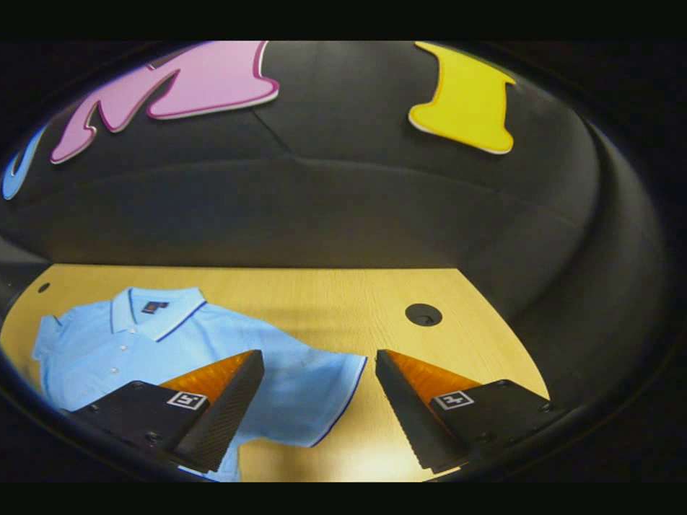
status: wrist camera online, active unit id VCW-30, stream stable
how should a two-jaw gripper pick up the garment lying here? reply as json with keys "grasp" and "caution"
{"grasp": "pinch a fold of the fabric near the sleeve edge and lift slowly", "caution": "avoid pulling on the buttons or scraping the table"}
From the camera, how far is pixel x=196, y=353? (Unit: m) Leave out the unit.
0.180
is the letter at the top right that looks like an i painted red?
no, that letter is yellow.
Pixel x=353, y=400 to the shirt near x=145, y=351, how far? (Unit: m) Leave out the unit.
0.255
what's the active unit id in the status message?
VCW-30
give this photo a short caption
gripper poised over laid-out clothing
